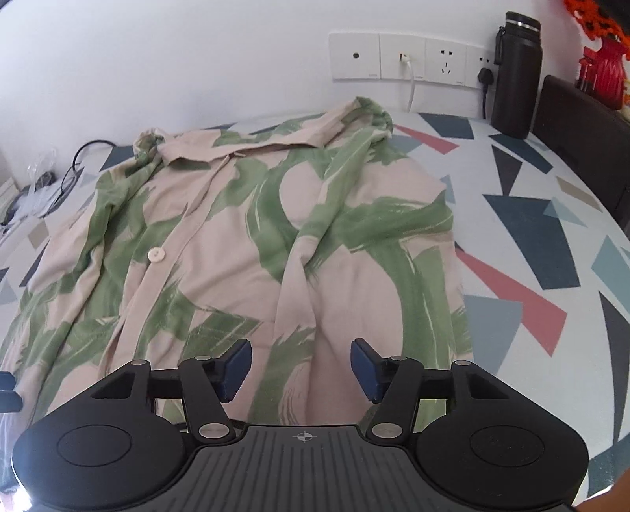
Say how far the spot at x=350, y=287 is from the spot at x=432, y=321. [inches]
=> 2.6 inches
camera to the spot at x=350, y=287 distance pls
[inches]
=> 8.4 inches
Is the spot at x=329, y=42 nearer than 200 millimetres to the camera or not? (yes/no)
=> no
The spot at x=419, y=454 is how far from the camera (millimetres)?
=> 48 millimetres
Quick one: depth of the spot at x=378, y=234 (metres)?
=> 0.238 metres
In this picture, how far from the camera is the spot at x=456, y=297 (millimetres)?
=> 206 millimetres
